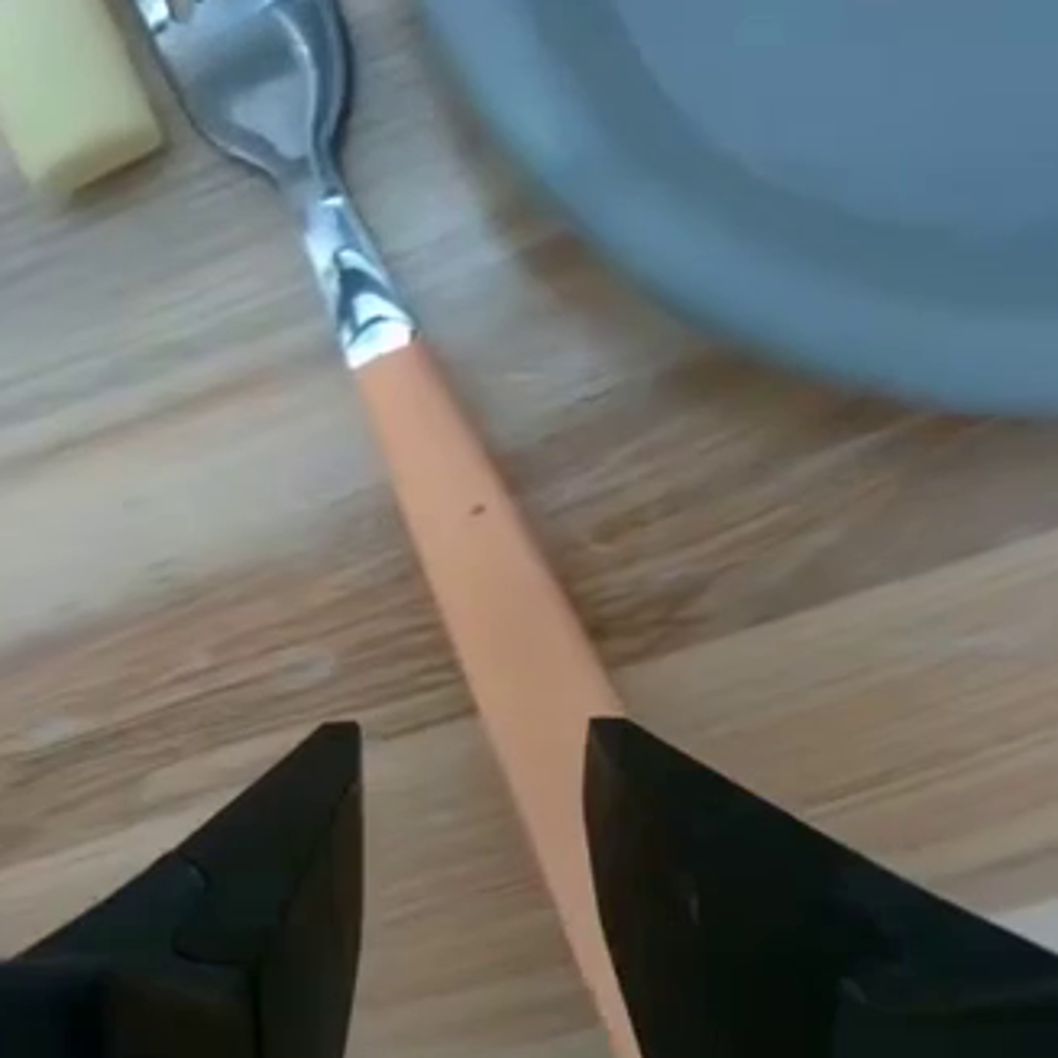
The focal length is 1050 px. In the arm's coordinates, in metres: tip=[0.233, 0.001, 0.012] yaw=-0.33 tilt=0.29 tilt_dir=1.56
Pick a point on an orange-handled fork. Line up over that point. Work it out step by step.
Orange-handled fork: at (448, 525)
Going straight down, the gripper lands at: (486, 731)
Error right in the picture ~ -0.005 m
Error up in the picture ~ 0.025 m
Picture right, in the arm's axes = (cos(yaw), sin(yaw)) = (cos(-0.33), sin(-0.33)) = (0.946, -0.324)
Picture up, in the arm's axes = (-sin(yaw), cos(yaw)) = (0.324, 0.946)
Move = error right * picture right + error up * picture up = -0.005 * (0.946, -0.324) + 0.025 * (0.324, 0.946) = (0.003, 0.025) m
Target = tip + move = (0.233, 0.001) + (0.003, 0.025) = (0.236, 0.026) m
Length of the move = sqrt(0.003**2 + 0.025**2) = 0.025 m
Lined up to begin with (within 0.02 m)? 0.025 >= 0.02, so no
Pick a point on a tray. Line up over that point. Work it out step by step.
Tray: at (901, 189)
Going straight down, the gripper lands at: (486, 731)
Error right in the picture ~ 0.048 m
Error up in the picture ~ 0.064 m
Picture right, in the arm's axes = (cos(yaw), sin(yaw)) = (cos(-0.33), sin(-0.33)) = (0.946, -0.324)
Picture up, in the arm's axes = (-sin(yaw), cos(yaw)) = (0.324, 0.946)
Move = error right * picture right + error up * picture up = 0.048 * (0.946, -0.324) + 0.064 * (0.324, 0.946) = (0.066, 0.045) m
Target = tip + move = (0.233, 0.001) + (0.066, 0.045) = (0.299, 0.046) m
Length of the move = sqrt(0.066**2 + 0.045**2) = 0.080 m
Lined up to begin with (within 0.02 m)? 0.080 >= 0.02, so no
